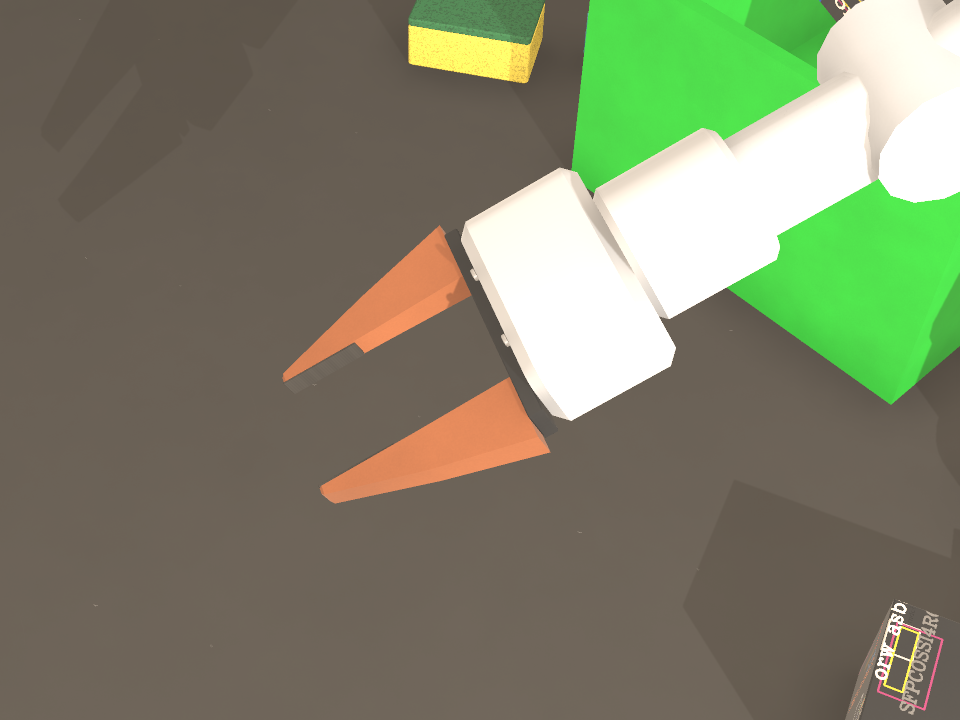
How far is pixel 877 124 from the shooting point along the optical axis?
1.622ft

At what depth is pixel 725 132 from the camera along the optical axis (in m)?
0.798

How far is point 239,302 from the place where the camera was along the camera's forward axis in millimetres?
846

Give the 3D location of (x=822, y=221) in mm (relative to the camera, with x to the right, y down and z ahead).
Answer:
(189, -76, 776)

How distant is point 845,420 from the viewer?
0.801 m

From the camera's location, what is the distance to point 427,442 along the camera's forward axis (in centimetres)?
51.9

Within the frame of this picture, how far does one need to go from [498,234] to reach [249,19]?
1.863 feet

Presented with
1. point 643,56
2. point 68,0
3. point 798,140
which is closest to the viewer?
point 798,140

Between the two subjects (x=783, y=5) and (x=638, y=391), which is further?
(x=783, y=5)

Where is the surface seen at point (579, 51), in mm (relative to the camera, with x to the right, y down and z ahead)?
(72, -224, 1021)

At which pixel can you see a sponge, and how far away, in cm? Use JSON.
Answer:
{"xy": [477, 36], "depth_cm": 97.1}

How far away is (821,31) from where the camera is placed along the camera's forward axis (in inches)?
40.99

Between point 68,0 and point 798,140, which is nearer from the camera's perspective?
point 798,140

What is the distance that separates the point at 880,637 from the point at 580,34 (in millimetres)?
548

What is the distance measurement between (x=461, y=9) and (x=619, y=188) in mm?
508

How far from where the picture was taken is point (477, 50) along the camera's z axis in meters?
0.980

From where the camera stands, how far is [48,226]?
88.3 centimetres

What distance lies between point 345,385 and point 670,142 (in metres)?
0.241
